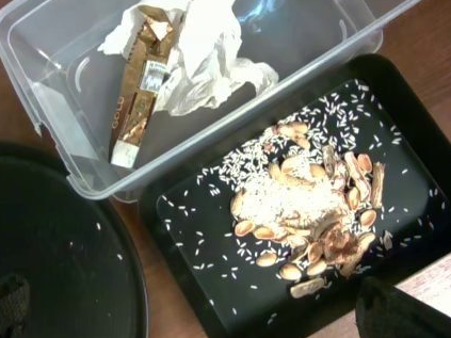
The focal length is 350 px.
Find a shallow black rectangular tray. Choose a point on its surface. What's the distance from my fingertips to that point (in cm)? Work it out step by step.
Where the fingertips would meet: pixel (190, 294), depth ≈ 9.5 cm
Shallow black rectangular tray: pixel (256, 321), depth ≈ 33.7 cm
Forward = object depth − fingertip depth = 33.7 − 9.5 = 24.2 cm
Right of the fingertips ≈ 6.4 cm
Down from the fingertips ≈ 11.6 cm
Straight-line distance = √(forward² + right² + down²) = √(24.2² + 6.4² + 11.6²) = 27.6 cm
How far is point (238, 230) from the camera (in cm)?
34.6
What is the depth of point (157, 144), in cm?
36.2
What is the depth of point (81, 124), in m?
0.363
